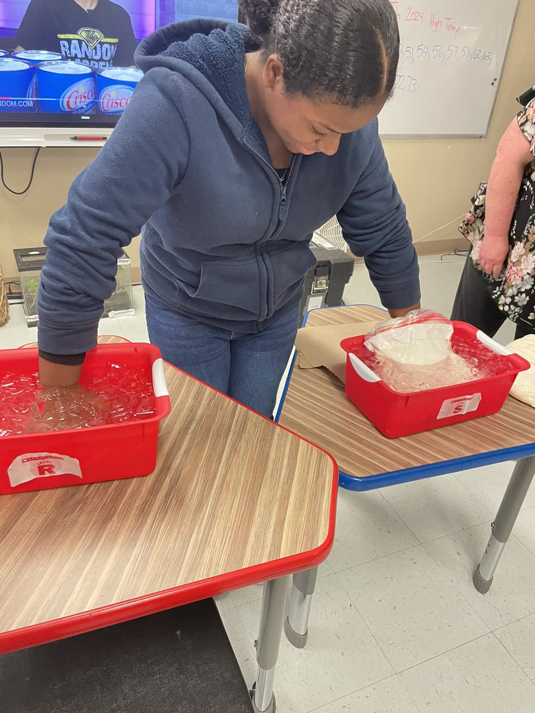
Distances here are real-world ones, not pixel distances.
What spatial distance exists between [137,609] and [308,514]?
268 mm

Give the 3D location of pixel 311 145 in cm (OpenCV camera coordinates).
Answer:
(7, -32, 78)

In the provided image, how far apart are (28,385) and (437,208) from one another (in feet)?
11.4

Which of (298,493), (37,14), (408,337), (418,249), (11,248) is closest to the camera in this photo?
(298,493)

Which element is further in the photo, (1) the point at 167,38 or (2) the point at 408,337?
(2) the point at 408,337

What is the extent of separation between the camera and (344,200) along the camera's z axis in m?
0.96

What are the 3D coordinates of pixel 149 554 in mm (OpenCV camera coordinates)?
(-155, 261, 677)

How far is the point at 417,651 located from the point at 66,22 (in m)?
2.63

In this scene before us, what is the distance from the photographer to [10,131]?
2307 millimetres

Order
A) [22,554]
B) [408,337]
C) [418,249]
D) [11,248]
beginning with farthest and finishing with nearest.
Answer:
1. [418,249]
2. [11,248]
3. [408,337]
4. [22,554]

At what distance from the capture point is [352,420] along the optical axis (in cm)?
103

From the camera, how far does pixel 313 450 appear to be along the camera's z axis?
88 cm

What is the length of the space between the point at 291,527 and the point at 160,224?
54cm

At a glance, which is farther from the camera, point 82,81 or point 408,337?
point 82,81

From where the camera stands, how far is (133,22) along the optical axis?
2303 mm

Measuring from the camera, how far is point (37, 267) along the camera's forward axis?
250 centimetres

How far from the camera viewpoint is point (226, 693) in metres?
0.88

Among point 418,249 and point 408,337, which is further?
point 418,249

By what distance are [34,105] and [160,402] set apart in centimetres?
216

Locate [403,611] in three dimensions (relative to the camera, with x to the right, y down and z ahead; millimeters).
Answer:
(375, 701, 1414)

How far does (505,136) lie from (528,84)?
2.63 meters

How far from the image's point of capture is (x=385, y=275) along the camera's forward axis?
1139 millimetres

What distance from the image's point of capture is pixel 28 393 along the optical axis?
2.66 ft
